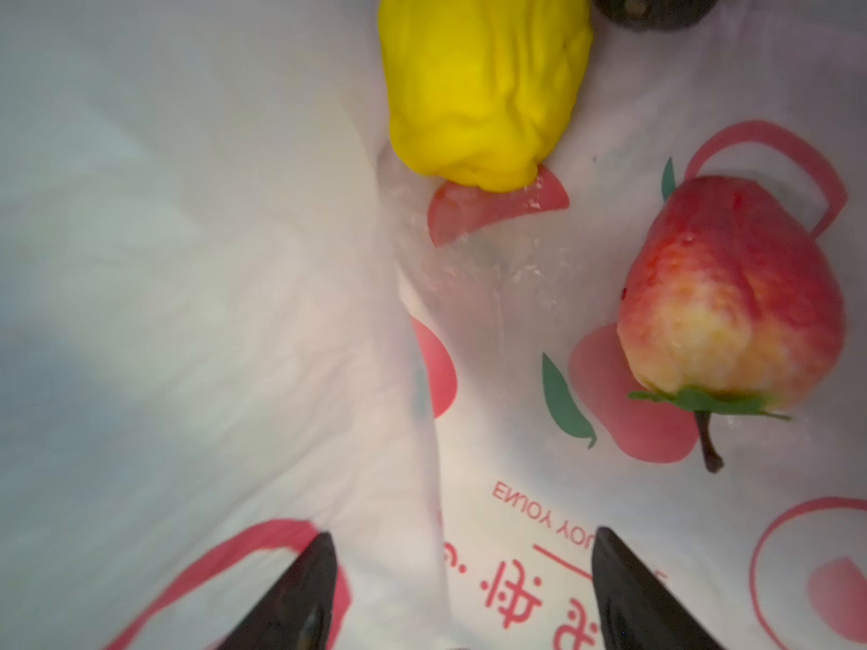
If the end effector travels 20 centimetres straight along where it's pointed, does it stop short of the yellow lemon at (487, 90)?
no
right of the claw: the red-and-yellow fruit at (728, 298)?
yes
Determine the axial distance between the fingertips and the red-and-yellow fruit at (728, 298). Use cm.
around 4 centimetres
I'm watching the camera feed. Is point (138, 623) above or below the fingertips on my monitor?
below
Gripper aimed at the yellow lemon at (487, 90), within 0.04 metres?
no
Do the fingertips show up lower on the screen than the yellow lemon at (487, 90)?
yes
